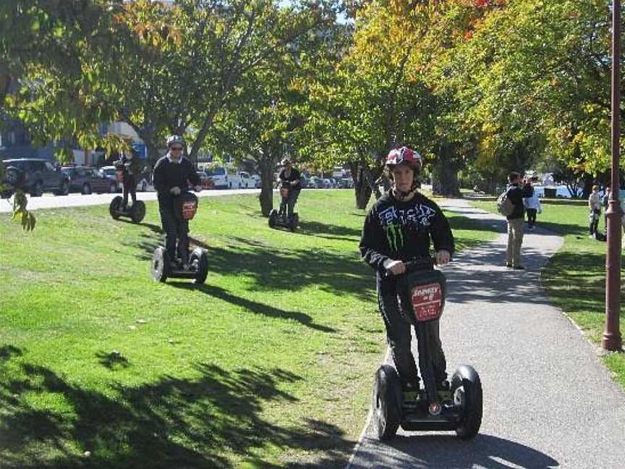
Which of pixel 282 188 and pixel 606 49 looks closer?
pixel 606 49

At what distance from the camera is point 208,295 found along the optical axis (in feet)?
38.1

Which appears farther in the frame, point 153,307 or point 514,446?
point 153,307

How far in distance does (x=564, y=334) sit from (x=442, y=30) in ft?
29.8

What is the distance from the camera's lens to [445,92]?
18875mm

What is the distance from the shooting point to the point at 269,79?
21.6 meters

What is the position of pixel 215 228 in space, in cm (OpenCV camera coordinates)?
(-240, -15, 2211)

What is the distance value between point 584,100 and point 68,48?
10.3 m

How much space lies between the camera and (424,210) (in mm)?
6059

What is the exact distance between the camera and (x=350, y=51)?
21422mm

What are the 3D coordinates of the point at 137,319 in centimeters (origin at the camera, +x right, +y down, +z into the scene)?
(-188, 91, 955)

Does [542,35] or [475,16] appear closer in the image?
[542,35]

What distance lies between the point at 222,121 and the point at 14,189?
2150cm

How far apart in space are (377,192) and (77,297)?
1617cm

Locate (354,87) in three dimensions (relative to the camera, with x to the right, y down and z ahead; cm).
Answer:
(121, -421, 2542)

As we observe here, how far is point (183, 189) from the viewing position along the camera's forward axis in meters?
11.9

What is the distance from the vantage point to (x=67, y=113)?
18.1 ft

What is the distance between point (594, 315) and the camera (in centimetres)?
1138

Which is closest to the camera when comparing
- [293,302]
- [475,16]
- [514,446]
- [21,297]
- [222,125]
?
[514,446]

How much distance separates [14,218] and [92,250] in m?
9.36

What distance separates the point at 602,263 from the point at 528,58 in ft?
22.4

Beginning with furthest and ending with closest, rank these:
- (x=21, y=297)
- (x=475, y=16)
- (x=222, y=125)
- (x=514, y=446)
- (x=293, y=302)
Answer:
(x=222, y=125)
(x=475, y=16)
(x=293, y=302)
(x=21, y=297)
(x=514, y=446)

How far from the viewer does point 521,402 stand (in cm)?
689
